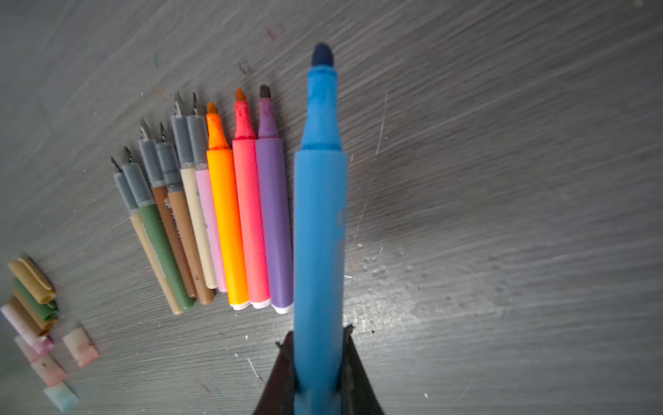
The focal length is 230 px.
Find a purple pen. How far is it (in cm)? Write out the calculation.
Pixel: (268, 143)
Opposite edges: (264, 85), (284, 313)
Span in pixels = √((284 − 264)² + (313 − 85)²) = 229 px
Real span ≈ 12.4 cm
Distance = focal length × real span ÷ span in pixels = 230 × 12.4 ÷ 229 = 12.5 cm
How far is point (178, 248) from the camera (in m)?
0.166
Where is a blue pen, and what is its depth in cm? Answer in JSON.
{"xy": [321, 352], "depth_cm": 6.0}
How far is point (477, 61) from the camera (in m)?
0.100
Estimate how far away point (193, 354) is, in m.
0.200
